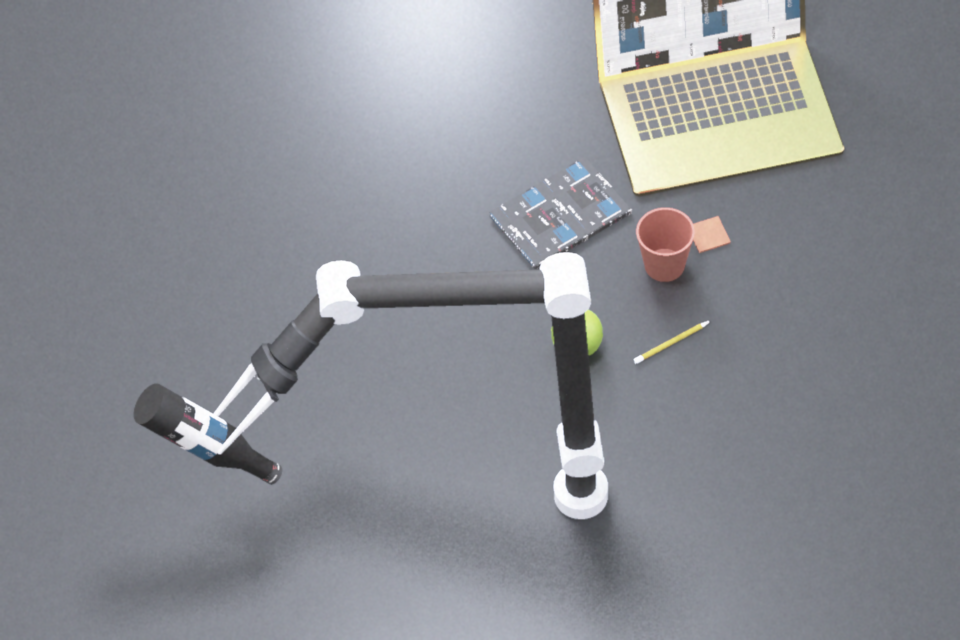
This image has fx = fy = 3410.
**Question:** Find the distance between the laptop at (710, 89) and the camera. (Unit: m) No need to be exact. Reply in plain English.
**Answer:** The depth of the laptop at (710, 89) is 5.2 m.

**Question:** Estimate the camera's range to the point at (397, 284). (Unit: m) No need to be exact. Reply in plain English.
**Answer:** In this image, the depth of the point at (397, 284) is roughly 4.5 m.

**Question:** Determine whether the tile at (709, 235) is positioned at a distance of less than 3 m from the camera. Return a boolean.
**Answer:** false

